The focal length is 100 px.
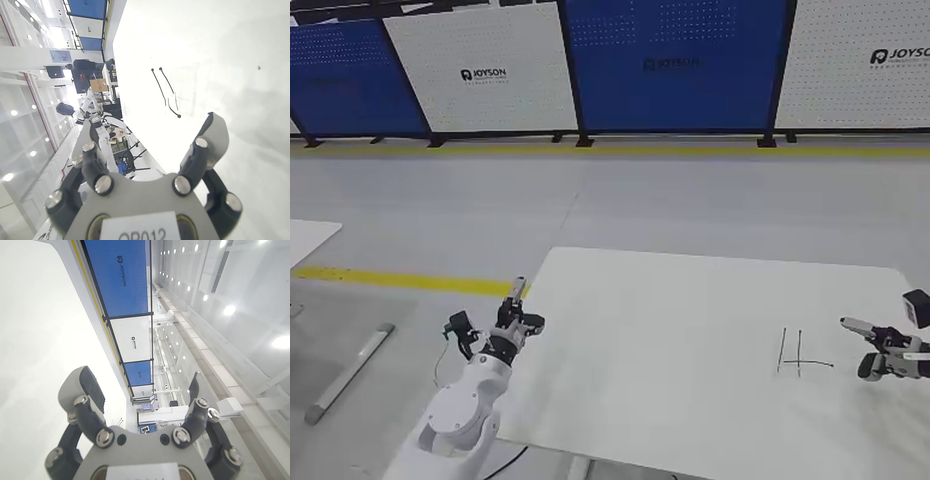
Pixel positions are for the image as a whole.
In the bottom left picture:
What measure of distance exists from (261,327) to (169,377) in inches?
141.14

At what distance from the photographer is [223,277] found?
293.9 cm

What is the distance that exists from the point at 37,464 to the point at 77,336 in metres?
0.285

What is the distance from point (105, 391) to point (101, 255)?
56.40 inches

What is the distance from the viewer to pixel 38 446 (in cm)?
18.2

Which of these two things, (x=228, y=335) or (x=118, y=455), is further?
(x=228, y=335)

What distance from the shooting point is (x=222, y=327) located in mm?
3282

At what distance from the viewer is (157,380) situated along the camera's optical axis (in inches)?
195.79

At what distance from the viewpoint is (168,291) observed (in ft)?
20.276

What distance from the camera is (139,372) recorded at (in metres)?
2.588

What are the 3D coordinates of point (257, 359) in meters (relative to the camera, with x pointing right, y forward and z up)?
(2.895, 2.528, 0.044)

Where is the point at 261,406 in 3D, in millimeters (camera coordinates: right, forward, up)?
(2953, 2496, -1125)

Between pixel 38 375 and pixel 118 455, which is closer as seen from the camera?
pixel 118 455

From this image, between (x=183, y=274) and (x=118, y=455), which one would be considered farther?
(x=183, y=274)

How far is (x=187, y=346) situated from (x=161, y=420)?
3.461 meters

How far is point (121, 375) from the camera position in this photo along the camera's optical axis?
264.0cm

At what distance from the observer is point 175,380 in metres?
5.180

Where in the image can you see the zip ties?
(121,419)
